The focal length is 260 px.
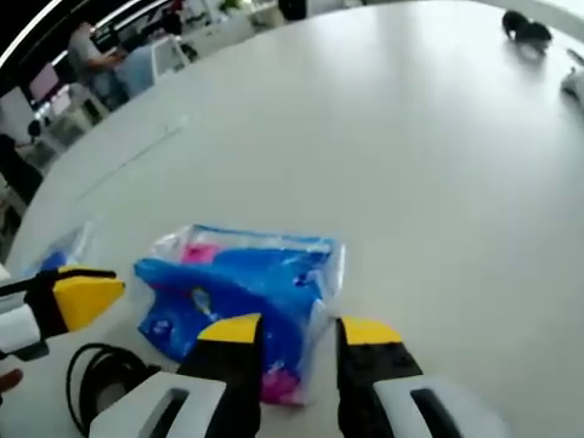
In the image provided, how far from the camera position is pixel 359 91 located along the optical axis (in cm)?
29.2

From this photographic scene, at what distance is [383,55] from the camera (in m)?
0.36

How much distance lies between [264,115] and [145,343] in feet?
0.95

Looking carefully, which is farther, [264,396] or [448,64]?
[448,64]

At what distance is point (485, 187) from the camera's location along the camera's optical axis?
0.526 ft

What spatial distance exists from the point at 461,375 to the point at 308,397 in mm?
85

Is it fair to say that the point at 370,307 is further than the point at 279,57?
No

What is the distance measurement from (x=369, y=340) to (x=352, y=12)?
3.341 feet

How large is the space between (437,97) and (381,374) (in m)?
0.30

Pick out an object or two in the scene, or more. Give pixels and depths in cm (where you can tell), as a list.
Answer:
- bag (242, 285): 13.6 cm
- black cable (102, 376)

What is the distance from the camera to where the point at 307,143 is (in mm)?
250

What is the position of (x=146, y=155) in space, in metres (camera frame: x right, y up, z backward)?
(-0.235, 0.098, -0.357)

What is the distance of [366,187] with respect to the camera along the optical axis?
196 mm

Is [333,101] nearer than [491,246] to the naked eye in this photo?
No

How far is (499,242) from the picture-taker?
133 mm

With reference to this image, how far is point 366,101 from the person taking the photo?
10.75 inches

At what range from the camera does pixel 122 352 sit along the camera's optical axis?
147 mm

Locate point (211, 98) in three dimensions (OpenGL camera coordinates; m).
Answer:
(-0.149, 0.220, -0.421)
